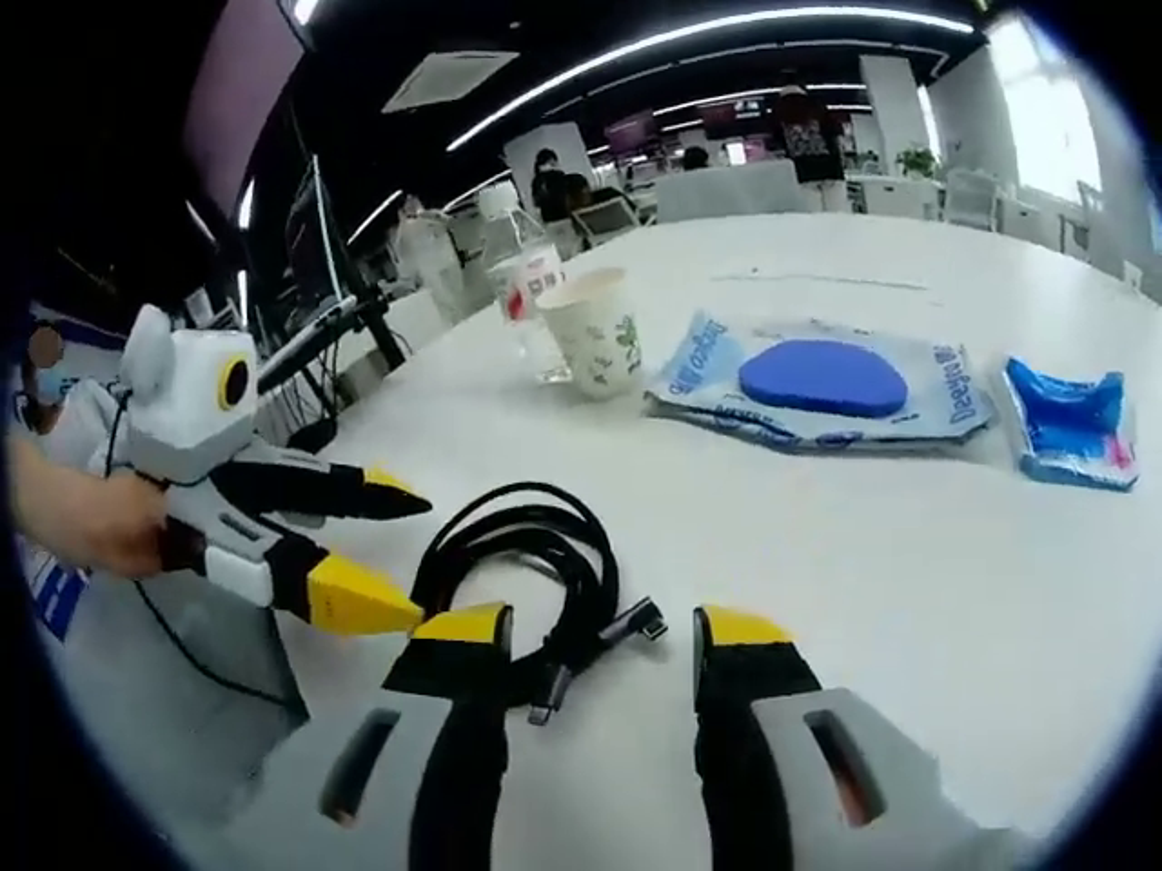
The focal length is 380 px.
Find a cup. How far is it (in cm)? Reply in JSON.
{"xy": [587, 313], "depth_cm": 23.1}
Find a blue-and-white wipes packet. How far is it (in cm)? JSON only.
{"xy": [723, 343], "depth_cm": 26.8}
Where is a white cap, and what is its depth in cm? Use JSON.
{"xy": [498, 200], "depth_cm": 24.5}
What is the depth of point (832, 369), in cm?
20.6
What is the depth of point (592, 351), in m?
0.252
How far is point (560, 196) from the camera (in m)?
2.814
